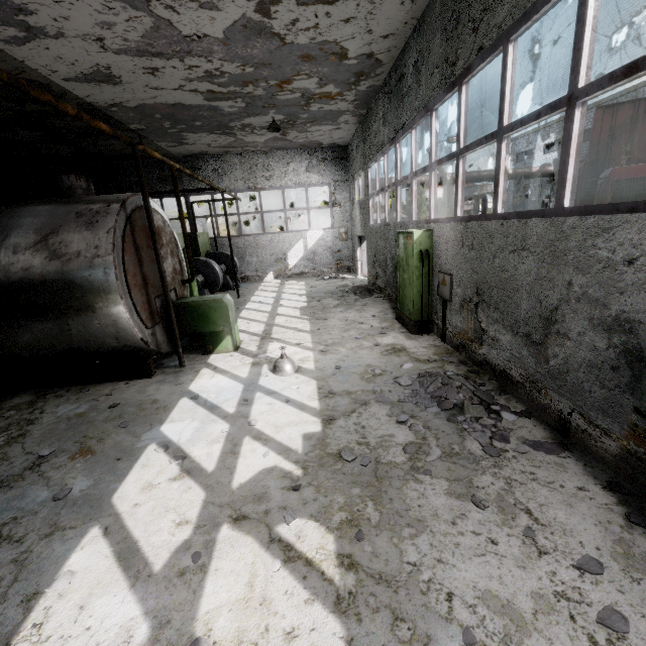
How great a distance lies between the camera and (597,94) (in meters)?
3.27

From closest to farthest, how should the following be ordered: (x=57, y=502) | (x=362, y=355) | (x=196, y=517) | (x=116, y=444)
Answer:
(x=196, y=517), (x=57, y=502), (x=116, y=444), (x=362, y=355)

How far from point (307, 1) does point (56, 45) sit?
18.1 ft

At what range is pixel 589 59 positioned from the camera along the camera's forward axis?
3.36 metres

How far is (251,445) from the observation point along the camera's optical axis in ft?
14.1

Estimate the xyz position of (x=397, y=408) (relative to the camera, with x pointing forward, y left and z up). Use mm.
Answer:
(4891, -1123, -1291)

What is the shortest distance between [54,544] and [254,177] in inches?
701

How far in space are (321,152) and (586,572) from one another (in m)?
18.9

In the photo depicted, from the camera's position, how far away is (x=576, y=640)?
82.8 inches

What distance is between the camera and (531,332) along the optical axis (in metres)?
4.45

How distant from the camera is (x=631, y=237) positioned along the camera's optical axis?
2.98 m

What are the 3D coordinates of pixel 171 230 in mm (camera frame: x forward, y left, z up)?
(8359, 3932, 2390)

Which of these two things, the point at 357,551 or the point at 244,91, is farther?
the point at 244,91

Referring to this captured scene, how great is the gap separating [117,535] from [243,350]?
193 inches

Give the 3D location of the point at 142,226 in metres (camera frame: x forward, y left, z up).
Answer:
(6.86, 3.83, 2.05)

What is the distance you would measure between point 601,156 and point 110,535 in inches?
626

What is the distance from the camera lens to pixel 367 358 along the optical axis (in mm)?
6781

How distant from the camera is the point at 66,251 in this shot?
5742 mm

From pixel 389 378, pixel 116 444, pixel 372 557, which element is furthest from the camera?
pixel 389 378

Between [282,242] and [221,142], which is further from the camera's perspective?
[282,242]

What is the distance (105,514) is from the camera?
11.1ft

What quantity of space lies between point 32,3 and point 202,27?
2.86m

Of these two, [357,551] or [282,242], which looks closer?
[357,551]
